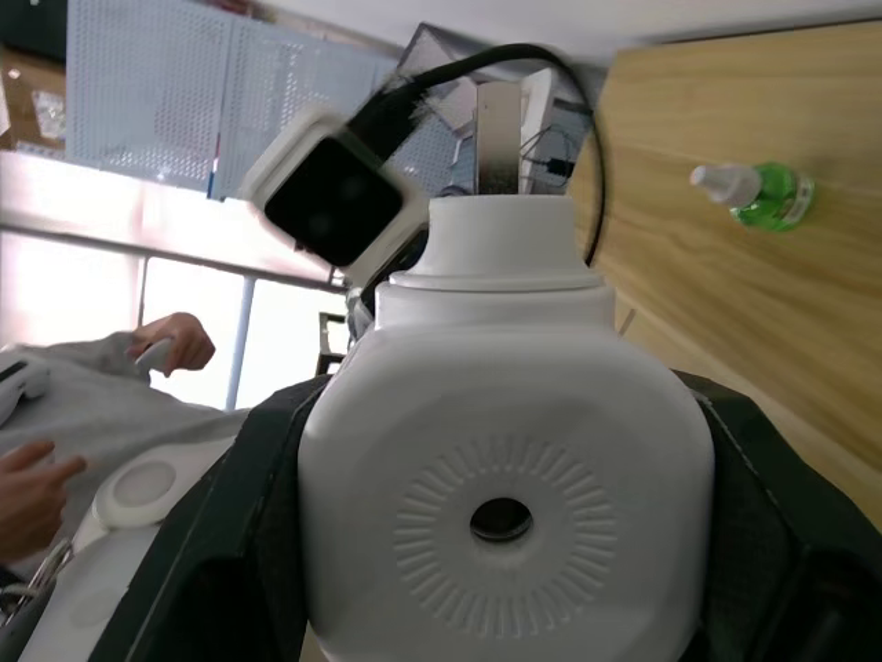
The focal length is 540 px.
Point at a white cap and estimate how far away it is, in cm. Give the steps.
Location: (731, 185)
Edges: (695, 186), (761, 186)
Size in pixels = 761 - 695 = 66 px
Physical size: about 4.1 cm
Depth = focal length * physical size / size in pixels = 540 * 4.1 / 66 = 33.5 cm
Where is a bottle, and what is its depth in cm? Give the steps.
Location: (766, 196)
Edges: (710, 197), (812, 197)
Size in pixels = 812 - 710 = 102 px
Physical size: about 6.5 cm
Depth = focal length * physical size / size in pixels = 540 * 6.5 / 102 = 34.4 cm
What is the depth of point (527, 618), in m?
0.07
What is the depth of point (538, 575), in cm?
7.4
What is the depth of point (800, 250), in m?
0.36
